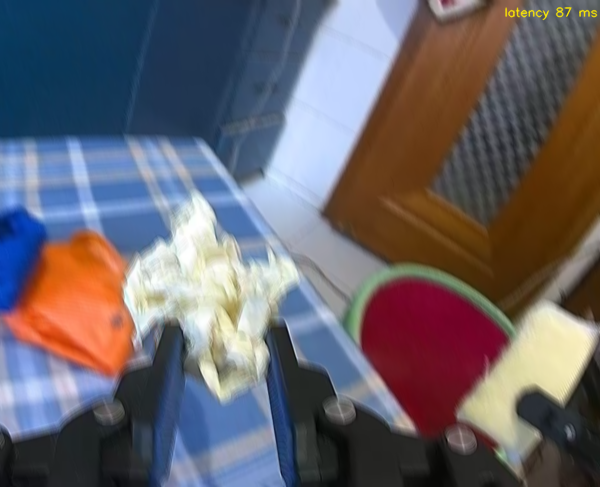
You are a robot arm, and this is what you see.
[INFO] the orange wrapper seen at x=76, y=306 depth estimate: 19.8 cm.
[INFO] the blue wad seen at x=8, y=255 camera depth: 16.7 cm.
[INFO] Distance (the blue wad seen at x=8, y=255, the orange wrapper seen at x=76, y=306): 5.0 cm.
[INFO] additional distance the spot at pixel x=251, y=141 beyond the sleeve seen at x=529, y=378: 114.1 cm.
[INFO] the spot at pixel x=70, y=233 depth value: 27.1 cm.
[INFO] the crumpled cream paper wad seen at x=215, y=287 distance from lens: 11.7 cm.
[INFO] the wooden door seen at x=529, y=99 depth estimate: 103.6 cm.
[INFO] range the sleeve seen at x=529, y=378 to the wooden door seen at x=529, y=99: 114.9 cm.
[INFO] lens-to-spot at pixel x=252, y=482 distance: 19.3 cm.
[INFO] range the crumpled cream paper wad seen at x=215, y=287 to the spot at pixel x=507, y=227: 132.8 cm.
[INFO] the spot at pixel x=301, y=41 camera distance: 120.9 cm.
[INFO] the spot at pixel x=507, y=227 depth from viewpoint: 122.3 cm.
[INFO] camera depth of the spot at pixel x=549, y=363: 18.9 cm.
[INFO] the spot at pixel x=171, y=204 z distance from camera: 34.6 cm.
